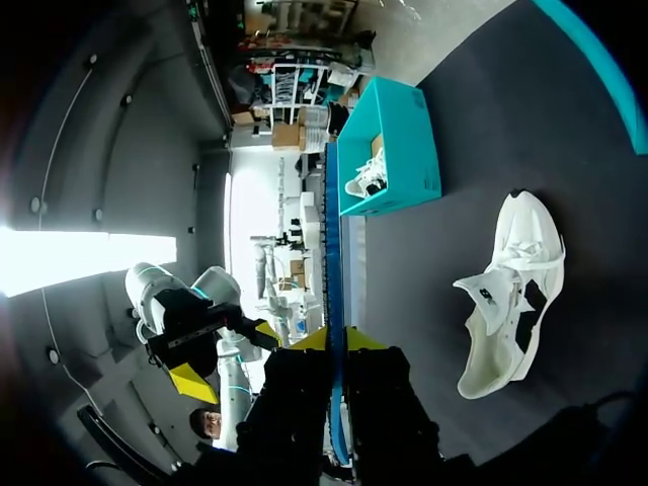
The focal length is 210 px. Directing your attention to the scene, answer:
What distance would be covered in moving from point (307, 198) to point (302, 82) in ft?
7.048

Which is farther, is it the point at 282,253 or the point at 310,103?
the point at 282,253

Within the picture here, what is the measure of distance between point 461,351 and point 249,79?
3611 mm

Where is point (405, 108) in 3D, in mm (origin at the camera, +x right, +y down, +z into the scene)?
(153, -318, 388)

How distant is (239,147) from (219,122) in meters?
0.848

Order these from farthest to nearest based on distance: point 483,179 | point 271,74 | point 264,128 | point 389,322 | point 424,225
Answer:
point 264,128 > point 271,74 > point 389,322 > point 424,225 > point 483,179

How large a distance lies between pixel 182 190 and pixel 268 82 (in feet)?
8.989

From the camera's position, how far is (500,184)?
0.261m

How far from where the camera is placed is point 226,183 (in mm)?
4244

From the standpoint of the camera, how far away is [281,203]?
13.143ft

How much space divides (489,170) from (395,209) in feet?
1.056

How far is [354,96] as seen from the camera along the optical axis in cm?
272.4

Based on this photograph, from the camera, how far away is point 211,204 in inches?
164.24

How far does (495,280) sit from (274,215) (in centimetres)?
466.7

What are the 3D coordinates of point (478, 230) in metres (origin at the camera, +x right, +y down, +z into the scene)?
(0.252, -0.034, 0.321)

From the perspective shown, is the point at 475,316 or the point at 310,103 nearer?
the point at 475,316

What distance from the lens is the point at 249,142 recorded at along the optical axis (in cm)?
425.9

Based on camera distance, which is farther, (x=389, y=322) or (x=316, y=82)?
(x=316, y=82)

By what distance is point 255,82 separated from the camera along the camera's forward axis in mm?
2323

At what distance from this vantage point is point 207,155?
13.232 feet

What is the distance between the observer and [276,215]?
176.93 inches

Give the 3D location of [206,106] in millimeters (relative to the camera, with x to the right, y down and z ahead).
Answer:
(-2511, -2712, 2779)

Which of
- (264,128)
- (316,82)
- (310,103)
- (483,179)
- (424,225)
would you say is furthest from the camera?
(264,128)
